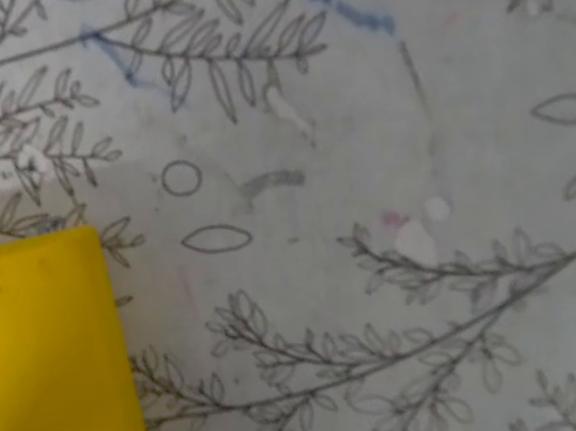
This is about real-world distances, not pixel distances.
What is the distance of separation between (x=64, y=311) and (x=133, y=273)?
0.71 inches

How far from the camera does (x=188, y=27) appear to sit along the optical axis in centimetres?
9.7

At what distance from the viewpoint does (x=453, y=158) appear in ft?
0.345

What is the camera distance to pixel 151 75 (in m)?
0.097

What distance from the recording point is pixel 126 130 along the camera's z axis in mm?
98

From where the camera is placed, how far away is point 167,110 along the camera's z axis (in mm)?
98

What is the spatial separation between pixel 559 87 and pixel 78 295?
0.079 metres

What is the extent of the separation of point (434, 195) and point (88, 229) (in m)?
0.056

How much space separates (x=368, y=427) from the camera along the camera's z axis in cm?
11.1

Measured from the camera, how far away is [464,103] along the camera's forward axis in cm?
10.4

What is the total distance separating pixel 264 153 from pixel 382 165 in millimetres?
19

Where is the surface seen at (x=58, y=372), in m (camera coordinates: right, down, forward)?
(-0.035, 0.023, 0.086)

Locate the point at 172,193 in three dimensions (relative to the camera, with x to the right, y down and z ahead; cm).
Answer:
(-2.0, -0.3, 10.0)

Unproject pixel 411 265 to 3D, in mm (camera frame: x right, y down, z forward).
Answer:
(19, 8, 107)

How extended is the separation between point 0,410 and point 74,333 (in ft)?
0.058

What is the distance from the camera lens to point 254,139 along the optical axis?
0.101 metres

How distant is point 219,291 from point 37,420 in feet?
0.119

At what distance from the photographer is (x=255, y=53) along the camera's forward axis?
0.099m
